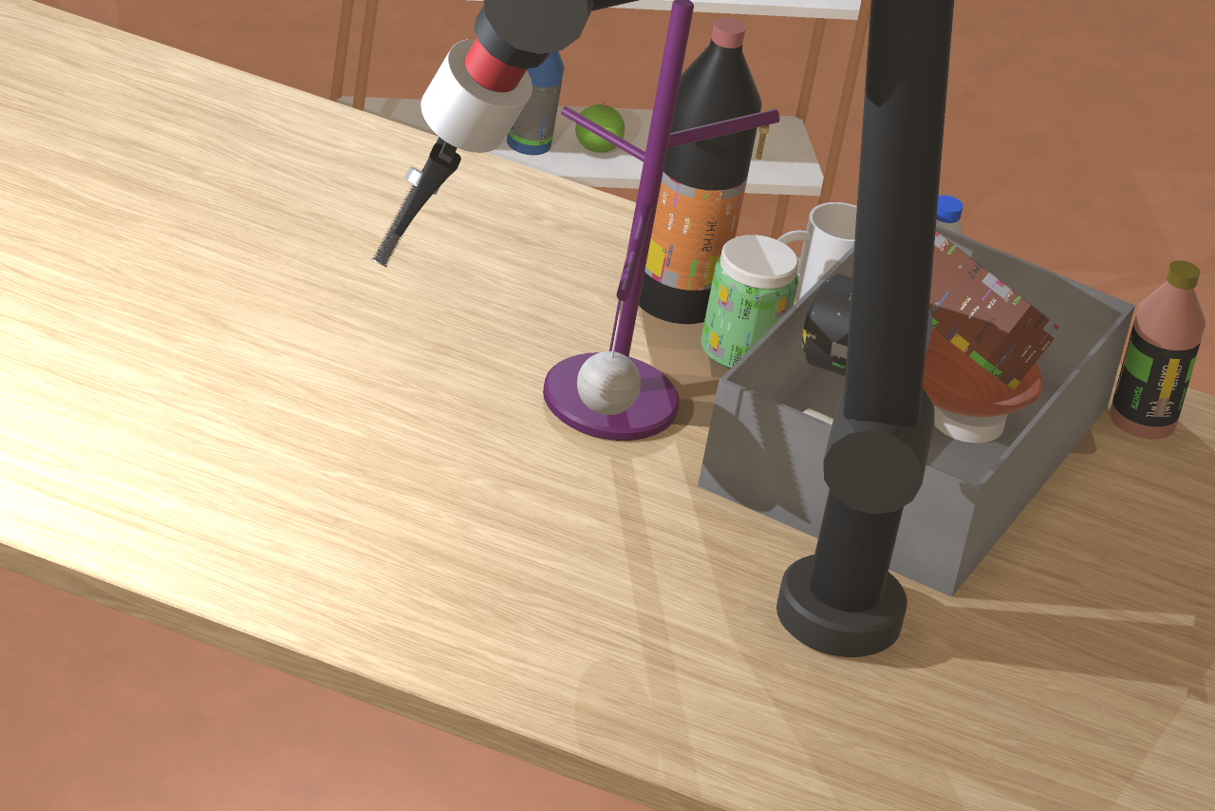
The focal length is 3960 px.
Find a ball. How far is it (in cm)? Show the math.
Position in the image: (608, 383)
Edge pixels: (577, 383), (640, 383)
Span in the image = 640 - 577 = 63 px
Real span ≈ 5.6 cm
Depth = focal length * real span / span in the image = 3960 * 5.6 / 63 = 352.0 cm
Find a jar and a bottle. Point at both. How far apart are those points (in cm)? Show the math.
Jar: pixel (747, 295), depth ≈ 375.6 cm
Bottle: pixel (1160, 356), depth ≈ 376.8 cm
Gap across the image ≈ 39.7 cm
Depth gap = 376.8 - 375.6 = 1.2 cm
Total distance = sqrt(gap across the image^2 + depth gap^2) = sqrt(39.7^2 + 1.2^2) = 39.7 cm
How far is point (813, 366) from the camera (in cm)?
382.0
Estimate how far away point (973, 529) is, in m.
3.54
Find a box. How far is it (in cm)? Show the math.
Position in the image: (985, 315)
Edge pixels: (951, 342), (999, 280)
Span in the image = sqrt((999 - 951)^2 + (342 - 280)^2) = 78 px
Real span ≈ 7.3 cm
Depth = focal length * real span / span in the image = 3960 * 7.3 / 78 = 370.6 cm
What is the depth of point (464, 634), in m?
3.42
